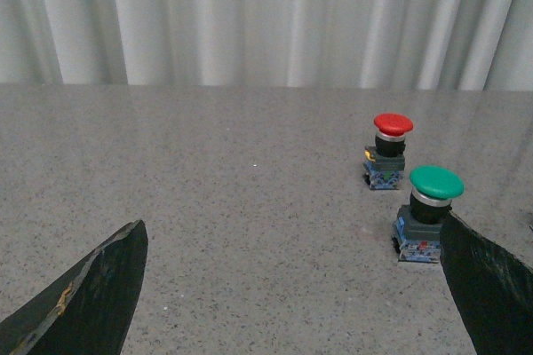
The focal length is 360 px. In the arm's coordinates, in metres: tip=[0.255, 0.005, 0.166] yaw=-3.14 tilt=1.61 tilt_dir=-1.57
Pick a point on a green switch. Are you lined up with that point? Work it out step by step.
Green switch: at (435, 185)
Spot straight below the gripper: below the picture
Gap right in the picture: about 0.127 m
Gap up in the picture: about 0.142 m
Picture right, in the arm's axes = (cos(yaw), sin(yaw)) = (cos(-3.14), sin(-3.14)) = (-1.000, -0.002)
Picture up, in the arm's axes = (-sin(yaw), cos(yaw)) = (0.002, -1.000)
Move = gap right * picture right + gap up * picture up = 0.127 * (-1.000, -0.002) + 0.142 * (0.002, -1.000) = (-0.127, -0.142) m
Goal = tip + move = (0.255, 0.005) + (-0.127, -0.142) = (0.128, -0.137) m
Length of the move = sqrt((-0.127)^2 + (-0.142)^2) = 0.191 m
Lined up (within 0.02 m)? 0.191 >= 0.02, so no
